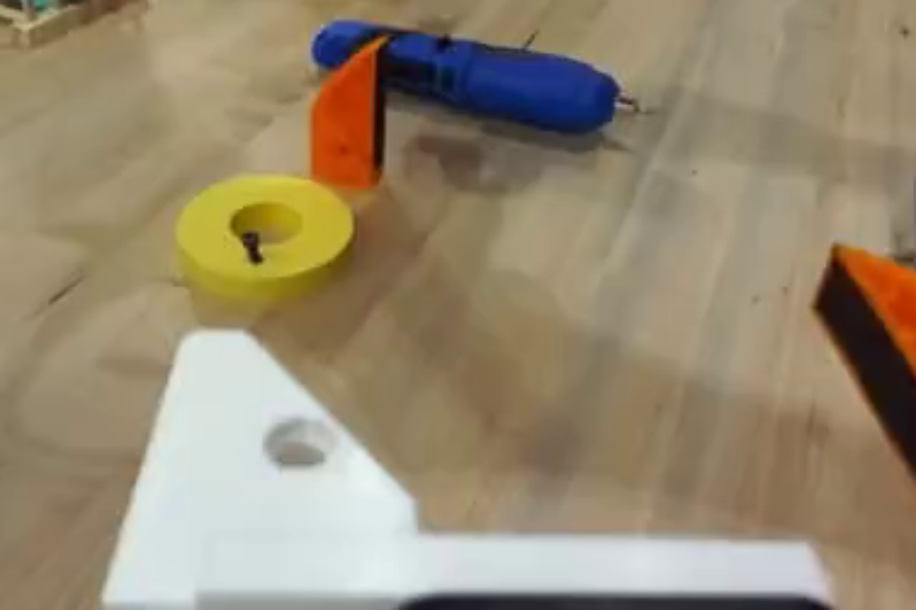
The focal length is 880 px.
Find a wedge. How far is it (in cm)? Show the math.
Pixel: (348, 110)
Opposite edges: (309, 110), (384, 114)
Span in the image = √((384 − 309)² + (114 − 110)²) = 75 px
Physical span ≈ 4.2 cm
Distance from the camera = focal length × physical span / span in the image = 880 × 4.2 / 75 = 49.3 cm
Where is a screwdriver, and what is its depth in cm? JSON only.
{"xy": [470, 71], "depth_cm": 56.1}
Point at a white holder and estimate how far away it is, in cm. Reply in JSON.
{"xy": [278, 487], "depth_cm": 11.9}
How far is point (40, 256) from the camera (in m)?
0.44
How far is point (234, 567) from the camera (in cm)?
9.6
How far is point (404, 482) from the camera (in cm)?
34.2
